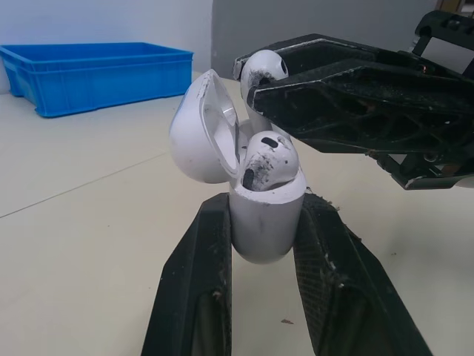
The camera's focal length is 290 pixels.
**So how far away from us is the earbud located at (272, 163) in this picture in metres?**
0.070

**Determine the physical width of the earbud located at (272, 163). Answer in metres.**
0.014

